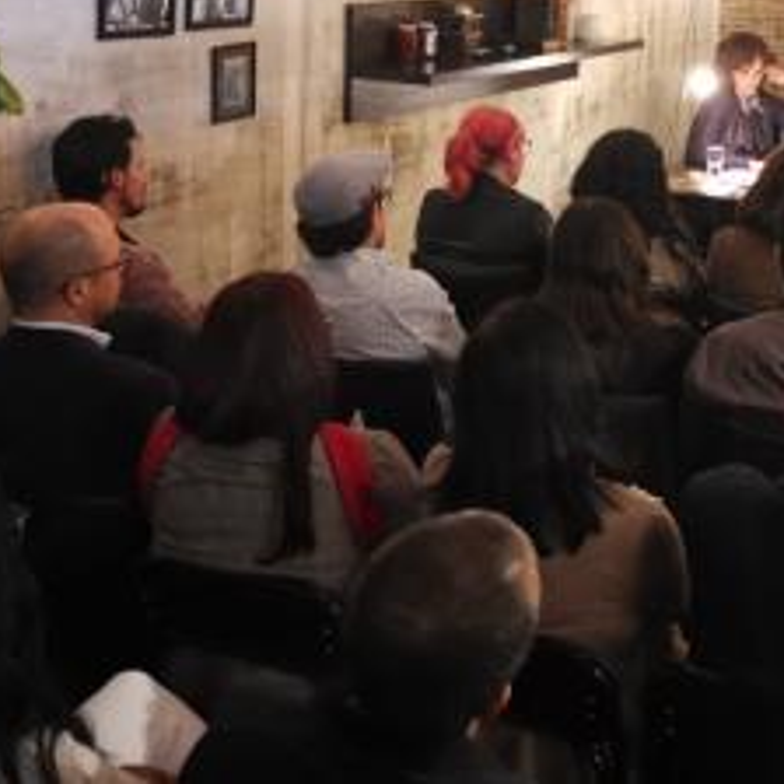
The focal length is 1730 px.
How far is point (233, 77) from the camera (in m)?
5.25
